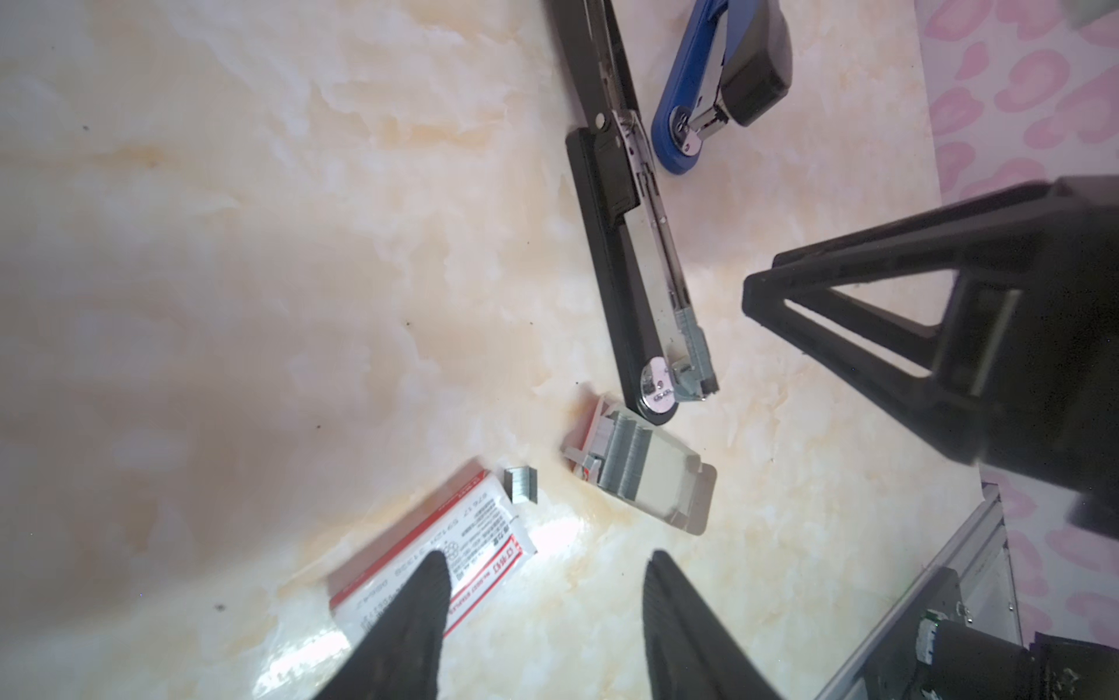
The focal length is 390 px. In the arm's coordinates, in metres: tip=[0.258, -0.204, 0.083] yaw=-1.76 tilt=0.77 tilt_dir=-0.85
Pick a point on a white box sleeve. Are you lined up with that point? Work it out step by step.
White box sleeve: at (467, 521)
Where the gripper would land if it went straight down: (453, 509)
Offset right in the image ≈ 0.006 m
Offset up in the image ≈ -0.005 m
Image right, in the arm's axes = (cos(yaw), sin(yaw)) = (cos(-1.76), sin(-1.76)) = (-0.188, -0.982)
Image up, in the arm's axes = (-sin(yaw), cos(yaw)) = (0.982, -0.188)
Move = offset right × image right + offset up × image up = 0.006 × (-0.188, -0.982) + (-0.005) × (0.982, -0.188) = (-0.006, -0.005) m
Target = tip + move = (0.258, -0.204) + (-0.006, -0.005) = (0.252, -0.209) m
Distance to move = √((-0.006)² + (-0.005)²) = 0.008 m
Lined up (within 0.02 m)? 0.008 < 0.02, so yes
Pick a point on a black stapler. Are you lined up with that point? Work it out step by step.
Black stapler: at (605, 181)
Where the gripper would land if it went straight down: (453, 509)
Offset right in the image ≈ 0.073 m
Offset up in the image ≈ 0.140 m
Image right, in the arm's axes = (cos(yaw), sin(yaw)) = (cos(-1.76), sin(-1.76)) = (-0.188, -0.982)
Image up, in the arm's axes = (-sin(yaw), cos(yaw)) = (0.982, -0.188)
Move = offset right × image right + offset up × image up = 0.073 × (-0.188, -0.982) + 0.140 × (0.982, -0.188) = (0.124, -0.098) m
Target = tip + move = (0.258, -0.204) + (0.124, -0.098) = (0.382, -0.302) m
Distance to move = √(0.124² + (-0.098)²) = 0.158 m
Lined up (within 0.02 m)? 0.158 ≥ 0.02, so no
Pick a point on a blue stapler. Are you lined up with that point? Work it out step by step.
Blue stapler: at (720, 85)
Where the gripper would land if it went straight down: (453, 509)
Offset right in the image ≈ 0.127 m
Offset up in the image ≈ 0.190 m
Image right, in the arm's axes = (cos(yaw), sin(yaw)) = (cos(-1.76), sin(-1.76)) = (-0.188, -0.982)
Image up, in the arm's axes = (-sin(yaw), cos(yaw)) = (0.982, -0.188)
Move = offset right × image right + offset up × image up = 0.127 × (-0.188, -0.982) + 0.190 × (0.982, -0.188) = (0.163, -0.160) m
Target = tip + move = (0.258, -0.204) + (0.163, -0.160) = (0.421, -0.364) m
Distance to move = √(0.163² + (-0.160)²) = 0.228 m
Lined up (within 0.02 m)? 0.228 ≥ 0.02, so no
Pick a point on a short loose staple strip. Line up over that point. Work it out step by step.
Short loose staple strip: at (520, 485)
Where the gripper would land if it went straight down: (453, 509)
Offset right in the image ≈ 0.034 m
Offset up in the image ≈ 0.003 m
Image right, in the arm's axes = (cos(yaw), sin(yaw)) = (cos(-1.76), sin(-1.76)) = (-0.188, -0.982)
Image up, in the arm's axes = (-sin(yaw), cos(yaw)) = (0.982, -0.188)
Move = offset right × image right + offset up × image up = 0.034 × (-0.188, -0.982) + 0.003 × (0.982, -0.188) = (-0.003, -0.034) m
Target = tip + move = (0.258, -0.204) + (-0.003, -0.034) = (0.255, -0.238) m
Distance to move = √((-0.003)² + (-0.034)²) = 0.034 m
Lined up to begin with (within 0.02 m)? 0.034 ≥ 0.02, so no
